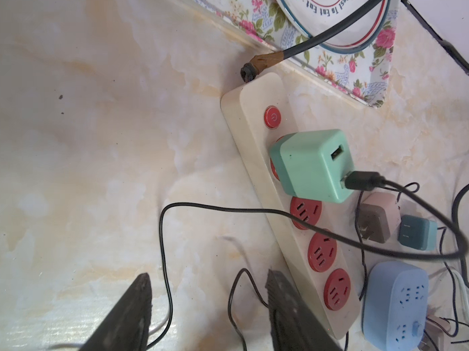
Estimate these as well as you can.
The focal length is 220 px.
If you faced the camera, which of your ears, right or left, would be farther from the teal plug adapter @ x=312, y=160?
right
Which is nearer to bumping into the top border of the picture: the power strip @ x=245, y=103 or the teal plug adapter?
the power strip
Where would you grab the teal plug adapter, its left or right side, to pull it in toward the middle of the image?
left
